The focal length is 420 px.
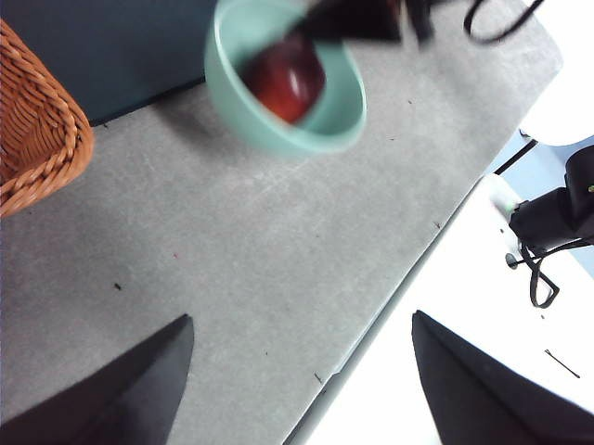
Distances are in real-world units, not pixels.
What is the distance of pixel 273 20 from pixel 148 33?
0.116m

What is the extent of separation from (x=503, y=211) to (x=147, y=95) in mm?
419

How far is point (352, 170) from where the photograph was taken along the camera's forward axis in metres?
0.423

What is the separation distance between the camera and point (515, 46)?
2.355 ft

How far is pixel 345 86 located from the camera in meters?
0.355

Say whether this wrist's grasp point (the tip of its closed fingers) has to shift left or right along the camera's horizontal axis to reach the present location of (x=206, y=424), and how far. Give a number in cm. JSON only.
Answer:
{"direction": "left", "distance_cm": 6.4}

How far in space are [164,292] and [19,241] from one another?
3.65 inches

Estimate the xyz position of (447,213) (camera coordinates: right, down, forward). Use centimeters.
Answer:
(15.9, -1.0, 46.8)

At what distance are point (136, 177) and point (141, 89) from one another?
7.7 cm

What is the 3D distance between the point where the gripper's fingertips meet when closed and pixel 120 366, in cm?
5.2

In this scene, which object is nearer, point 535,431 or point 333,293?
point 535,431

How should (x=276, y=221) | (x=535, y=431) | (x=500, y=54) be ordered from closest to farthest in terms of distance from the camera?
(x=535, y=431), (x=276, y=221), (x=500, y=54)

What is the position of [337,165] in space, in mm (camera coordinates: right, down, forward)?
(33, -57, 415)

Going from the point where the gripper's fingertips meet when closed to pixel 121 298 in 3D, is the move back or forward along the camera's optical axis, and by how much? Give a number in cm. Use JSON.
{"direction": "forward", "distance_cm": 15.3}

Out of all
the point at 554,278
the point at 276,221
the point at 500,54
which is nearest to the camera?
the point at 276,221

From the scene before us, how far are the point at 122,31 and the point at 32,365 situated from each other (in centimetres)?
26.2

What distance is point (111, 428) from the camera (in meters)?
0.080

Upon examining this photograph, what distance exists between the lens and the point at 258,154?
1.224 ft

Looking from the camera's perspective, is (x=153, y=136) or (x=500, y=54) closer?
(x=153, y=136)

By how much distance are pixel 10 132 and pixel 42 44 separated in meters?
0.092

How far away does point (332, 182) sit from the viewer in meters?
0.404

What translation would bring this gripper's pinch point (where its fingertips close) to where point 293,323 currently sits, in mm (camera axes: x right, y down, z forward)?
(-9, 49, 207)

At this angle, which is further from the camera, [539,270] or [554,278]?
[554,278]

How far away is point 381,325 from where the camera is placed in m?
0.369

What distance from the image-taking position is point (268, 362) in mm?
309

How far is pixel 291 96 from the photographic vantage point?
1.021ft

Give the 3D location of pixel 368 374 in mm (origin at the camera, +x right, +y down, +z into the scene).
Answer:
(53, 123, 344)
